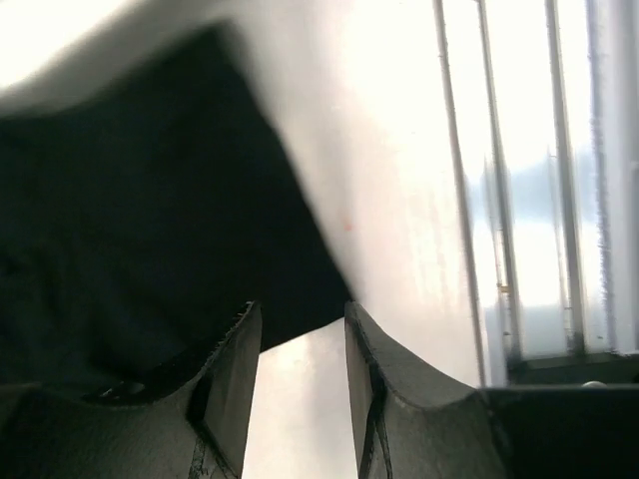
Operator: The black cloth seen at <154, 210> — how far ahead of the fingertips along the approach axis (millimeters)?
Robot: About 63 millimeters along the axis.
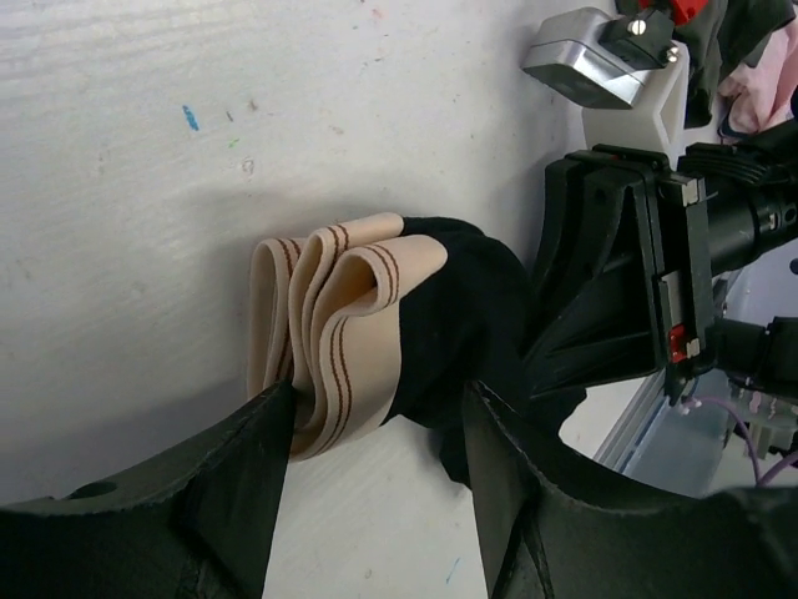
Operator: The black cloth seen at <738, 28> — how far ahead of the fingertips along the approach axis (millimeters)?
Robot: About 322 millimeters along the axis.
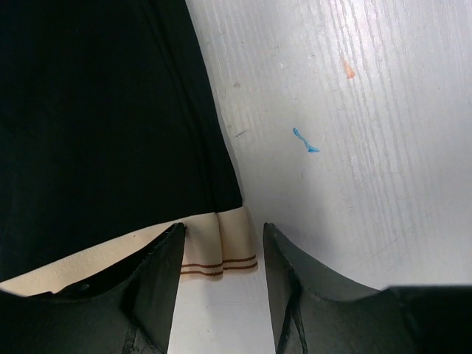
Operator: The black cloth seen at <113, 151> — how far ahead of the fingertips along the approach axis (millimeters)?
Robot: About 36 millimeters along the axis.
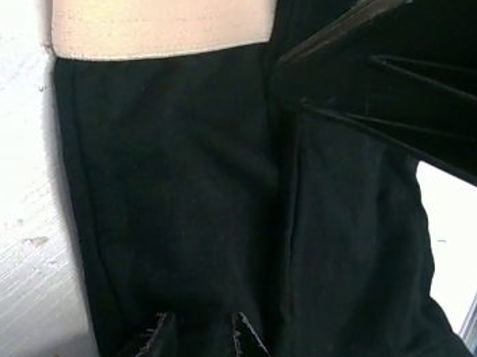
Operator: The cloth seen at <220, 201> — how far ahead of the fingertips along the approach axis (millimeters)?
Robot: About 26 millimeters along the axis.
